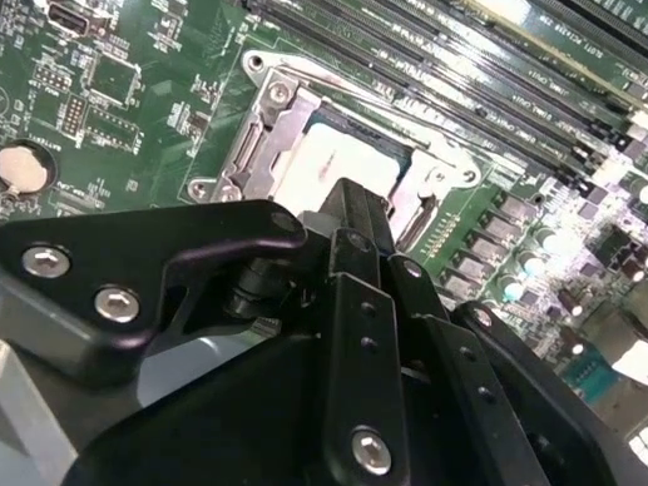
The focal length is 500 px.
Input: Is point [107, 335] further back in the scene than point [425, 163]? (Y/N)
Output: N
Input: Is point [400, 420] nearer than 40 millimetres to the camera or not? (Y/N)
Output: N
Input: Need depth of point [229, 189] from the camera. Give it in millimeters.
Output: about 199 millimetres
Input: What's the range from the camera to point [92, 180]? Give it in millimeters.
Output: about 203 millimetres
